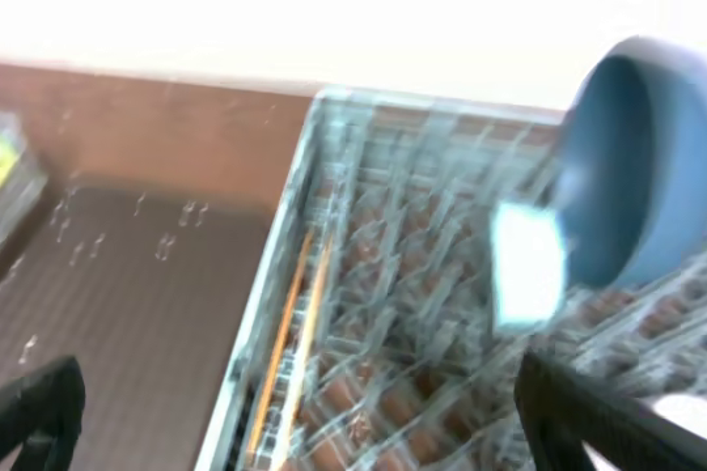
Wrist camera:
How far do the fingertips need to slide left or right to match up with the wooden chopstick at pixel (275, 357) (inches)?
=> 1.0 inches to the left, more or less.
How much does the wrist need to advance for the fingertips to be even with the wooden chopstick at pixel (275, 357) (inches)?
=> 9.6 inches from the fingertips.
